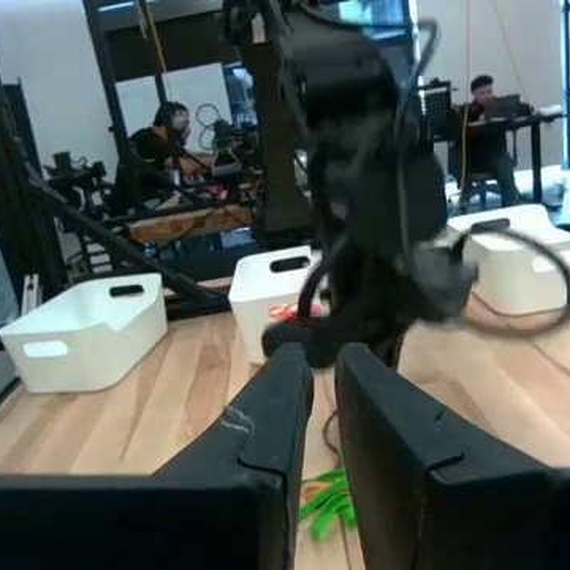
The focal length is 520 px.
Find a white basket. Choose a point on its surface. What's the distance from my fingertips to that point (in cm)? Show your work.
Where the fingertips would meet: pixel (330, 374), depth: about 10.9 cm
White basket: pixel (79, 341), depth: about 56.9 cm
Ahead = object depth - fingertip depth = 56.9 - 10.9 = 46.0 cm
Right of the fingertips: about -23.2 cm
Down from the fingertips: about 4.2 cm
Straight-line distance = sqrt(ahead^2 + right^2 + down^2) = sqrt(46.0^2 + (-23.2)^2 + 4.2^2) = 51.7 cm
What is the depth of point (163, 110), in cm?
256.4
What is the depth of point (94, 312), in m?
0.74
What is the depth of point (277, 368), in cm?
9.2
